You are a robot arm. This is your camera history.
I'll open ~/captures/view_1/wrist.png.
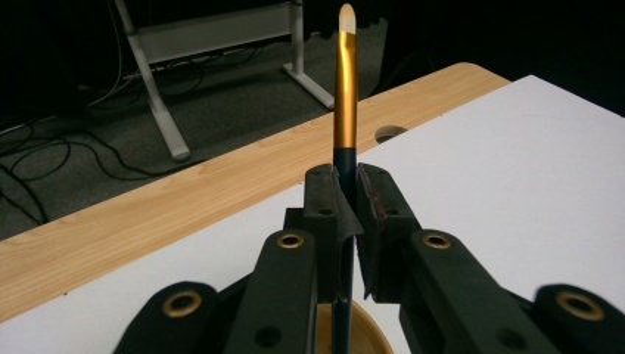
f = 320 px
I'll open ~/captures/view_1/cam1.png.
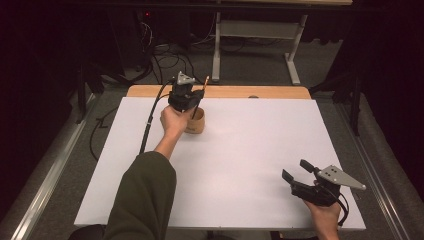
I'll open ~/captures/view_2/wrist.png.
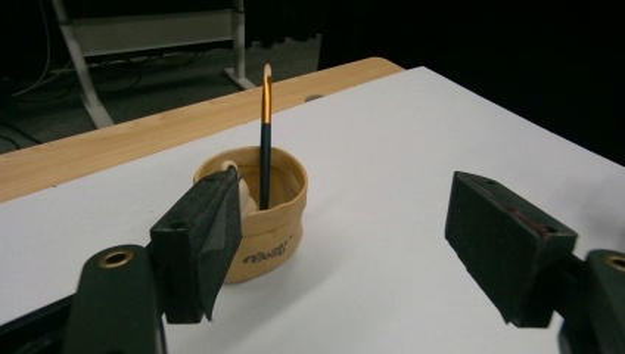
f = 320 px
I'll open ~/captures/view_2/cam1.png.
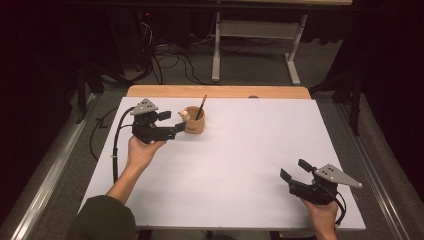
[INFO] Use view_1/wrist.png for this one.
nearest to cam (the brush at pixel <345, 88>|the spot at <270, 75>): The brush at pixel <345, 88>
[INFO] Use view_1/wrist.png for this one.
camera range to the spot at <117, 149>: 1.40 metres
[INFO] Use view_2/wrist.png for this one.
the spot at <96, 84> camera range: 1.66 metres
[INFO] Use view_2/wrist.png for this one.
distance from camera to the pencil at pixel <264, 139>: 0.24 metres
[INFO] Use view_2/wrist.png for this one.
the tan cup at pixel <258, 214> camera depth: 0.20 metres
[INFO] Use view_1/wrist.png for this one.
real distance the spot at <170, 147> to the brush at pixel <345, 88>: 1.39 metres
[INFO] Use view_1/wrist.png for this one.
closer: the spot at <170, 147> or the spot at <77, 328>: The spot at <77, 328>
